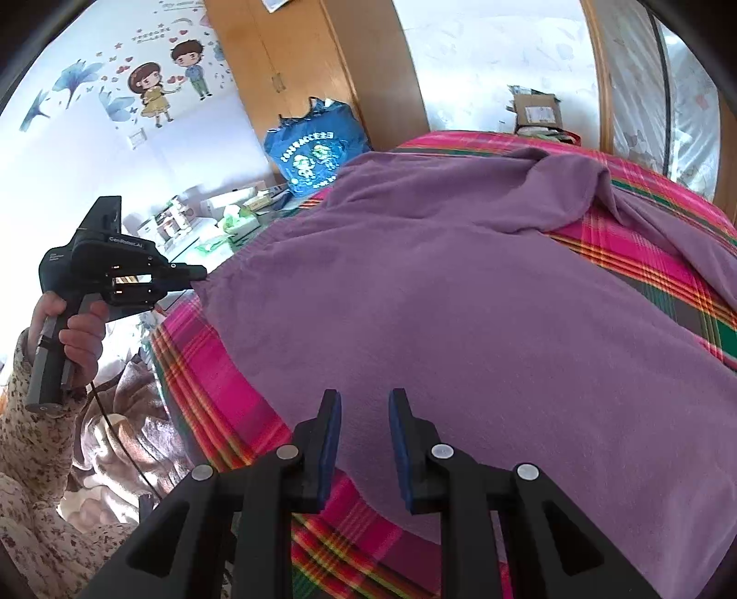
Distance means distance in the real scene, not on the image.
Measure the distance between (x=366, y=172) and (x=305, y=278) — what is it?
0.502 feet

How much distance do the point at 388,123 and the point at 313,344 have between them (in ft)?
4.204

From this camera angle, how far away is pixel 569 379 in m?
0.122

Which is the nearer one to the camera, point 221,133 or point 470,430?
point 470,430

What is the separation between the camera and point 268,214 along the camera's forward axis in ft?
2.558

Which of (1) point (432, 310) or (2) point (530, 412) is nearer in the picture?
(2) point (530, 412)

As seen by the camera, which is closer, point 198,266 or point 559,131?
point 198,266

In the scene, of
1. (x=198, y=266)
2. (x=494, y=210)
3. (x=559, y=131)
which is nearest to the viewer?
(x=494, y=210)

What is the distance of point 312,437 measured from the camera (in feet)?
0.286

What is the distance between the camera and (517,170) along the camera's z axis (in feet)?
0.827

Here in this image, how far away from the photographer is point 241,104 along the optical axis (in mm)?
1170

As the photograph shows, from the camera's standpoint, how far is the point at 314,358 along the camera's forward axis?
183mm

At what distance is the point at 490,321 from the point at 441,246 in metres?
0.080

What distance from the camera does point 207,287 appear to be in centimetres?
26.3

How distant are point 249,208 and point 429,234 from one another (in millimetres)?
755

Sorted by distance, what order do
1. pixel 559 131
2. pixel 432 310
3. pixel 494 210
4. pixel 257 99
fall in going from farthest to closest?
pixel 257 99 → pixel 559 131 → pixel 494 210 → pixel 432 310

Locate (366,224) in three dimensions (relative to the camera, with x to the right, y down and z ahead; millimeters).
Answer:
(1, -92, 250)

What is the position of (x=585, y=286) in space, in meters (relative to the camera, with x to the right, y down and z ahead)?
(0.155, -0.026, 0.154)

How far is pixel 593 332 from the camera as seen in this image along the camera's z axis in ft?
0.437

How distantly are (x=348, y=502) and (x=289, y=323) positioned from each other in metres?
0.135

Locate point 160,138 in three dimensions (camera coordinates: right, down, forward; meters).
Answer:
(-1.066, -0.963, 0.935)

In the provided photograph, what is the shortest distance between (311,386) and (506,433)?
0.116 m

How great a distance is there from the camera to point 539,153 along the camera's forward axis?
0.266 meters
